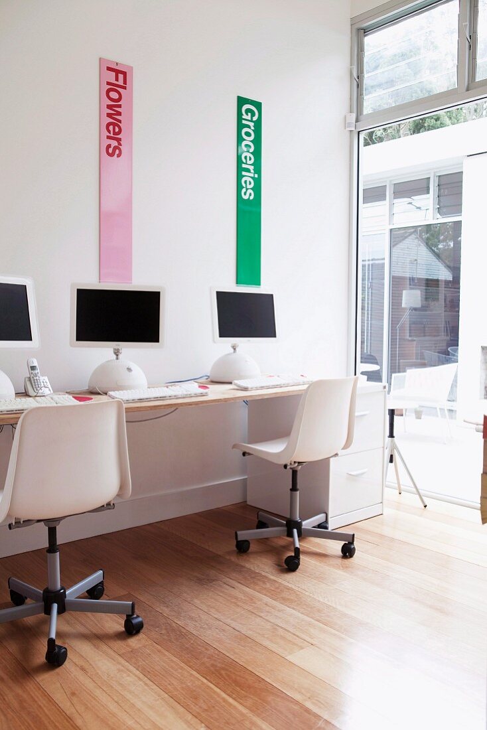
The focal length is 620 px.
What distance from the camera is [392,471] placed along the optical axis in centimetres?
438

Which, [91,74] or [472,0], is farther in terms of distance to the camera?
[472,0]

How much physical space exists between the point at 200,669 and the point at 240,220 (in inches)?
103

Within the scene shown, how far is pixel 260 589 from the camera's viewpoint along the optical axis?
2.68m

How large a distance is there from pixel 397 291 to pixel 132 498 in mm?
2294

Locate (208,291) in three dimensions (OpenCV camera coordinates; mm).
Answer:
(-213, -441, 3709)

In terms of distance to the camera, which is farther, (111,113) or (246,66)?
(246,66)

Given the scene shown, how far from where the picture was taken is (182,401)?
8.94 feet

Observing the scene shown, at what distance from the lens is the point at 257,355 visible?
3955mm

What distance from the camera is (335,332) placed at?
448cm

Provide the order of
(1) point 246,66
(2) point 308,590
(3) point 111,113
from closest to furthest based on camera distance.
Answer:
(2) point 308,590 → (3) point 111,113 → (1) point 246,66

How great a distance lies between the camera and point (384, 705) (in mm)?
1882

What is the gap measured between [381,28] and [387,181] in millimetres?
1036

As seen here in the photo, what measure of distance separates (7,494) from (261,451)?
4.33ft

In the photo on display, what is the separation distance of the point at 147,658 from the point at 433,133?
354 cm

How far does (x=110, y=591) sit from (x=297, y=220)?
266 cm

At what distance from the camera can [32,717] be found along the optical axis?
182cm

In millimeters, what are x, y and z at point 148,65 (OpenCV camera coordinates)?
(-515, -1620, 3338)

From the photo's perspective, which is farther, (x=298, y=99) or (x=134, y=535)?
(x=298, y=99)

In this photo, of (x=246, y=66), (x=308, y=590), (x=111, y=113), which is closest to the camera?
(x=308, y=590)

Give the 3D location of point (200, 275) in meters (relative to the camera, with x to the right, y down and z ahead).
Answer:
(-0.26, -0.53, 3.66)

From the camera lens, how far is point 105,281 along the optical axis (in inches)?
128

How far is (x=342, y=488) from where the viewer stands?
344 cm
